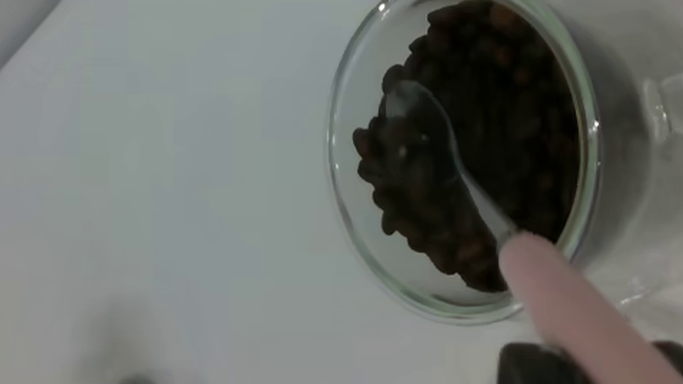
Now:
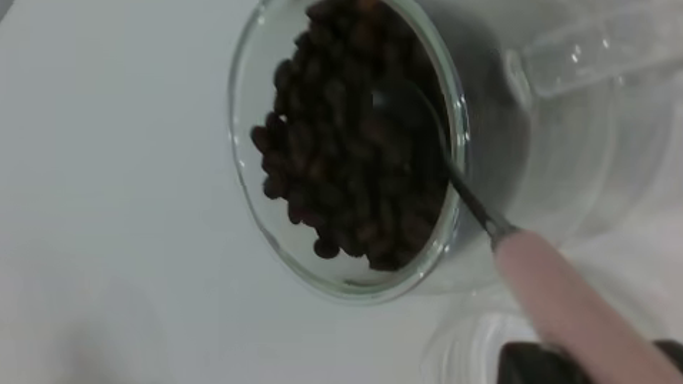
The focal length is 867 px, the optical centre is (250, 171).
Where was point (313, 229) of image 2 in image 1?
[406, 241]
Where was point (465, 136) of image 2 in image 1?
[597, 163]
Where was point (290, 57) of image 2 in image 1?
[402, 63]
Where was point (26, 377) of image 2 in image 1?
[51, 349]
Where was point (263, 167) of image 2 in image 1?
[359, 172]
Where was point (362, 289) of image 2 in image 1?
[451, 306]
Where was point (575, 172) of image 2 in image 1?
[679, 212]
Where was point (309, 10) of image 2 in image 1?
[431, 16]
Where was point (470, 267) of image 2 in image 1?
hidden
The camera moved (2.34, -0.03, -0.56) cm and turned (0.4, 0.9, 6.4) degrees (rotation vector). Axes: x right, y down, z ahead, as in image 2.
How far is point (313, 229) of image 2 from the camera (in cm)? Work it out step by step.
Same point in image 1: (406, 241)
Lens distortion: small
Without the rotation = (406, 241) rotated by (-0.4, -0.9, -6.4) degrees = (399, 230)
Parallax in x = 399 - 313 = 86 px
Pixels from centre = 399 - 250 = 149 px
Depth = (focal length × move right - pixels from centre × move ahead) / parallax = (867 × 2.34 - 149 × (-0.56)) / 86 = (2028.78 - (-83.44)) / 86 = 2112.22 / 86 = 24.6 cm
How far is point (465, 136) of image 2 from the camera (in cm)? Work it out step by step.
Same point in image 1: (597, 163)
Lens distortion: small
Without the rotation = (597, 163) rotated by (-0.4, -0.9, -6.4) degrees = (579, 131)
Parallax in x = 579 - 465 = 114 px
Pixels from centre = 579 - 250 = 329 px
Depth = (focal length × move right - pixels from centre × move ahead) / parallax = (867 × 2.34 - 329 × (-0.56)) / 114 = (2028.78 - (-184.24)) / 114 = 2213.02 / 114 = 19.4 cm
